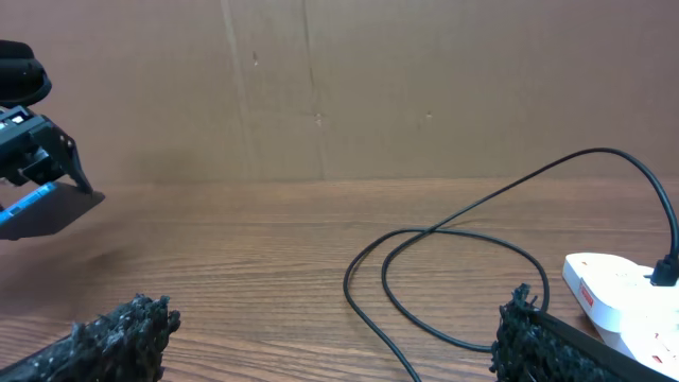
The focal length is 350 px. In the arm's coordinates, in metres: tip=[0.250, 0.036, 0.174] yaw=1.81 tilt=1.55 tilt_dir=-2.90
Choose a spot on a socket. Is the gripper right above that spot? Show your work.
Socket: pixel (622, 292)
Spot straight below the gripper: below the image
Gap right in the image: about 0.210 m
Gap up in the image: about 0.138 m
Image right, in the arm's axes = (cos(yaw), sin(yaw)) = (cos(1.81), sin(1.81)) = (-0.237, 0.972)
Image up, in the arm's axes = (-sin(yaw), cos(yaw)) = (-0.972, -0.237)
Move = gap right * image right + gap up * image up = 0.210 * (-0.237, 0.972) + 0.138 * (-0.972, -0.237) = (-0.184, 0.171) m
Goal = tip + move = (0.250, 0.036) + (-0.184, 0.171) = (0.066, 0.207) m
Distance to move = sqrt((-0.184)^2 + 0.171^2) = 0.251 m
Lined up (within 0.02 m)? 0.251 >= 0.02, so no
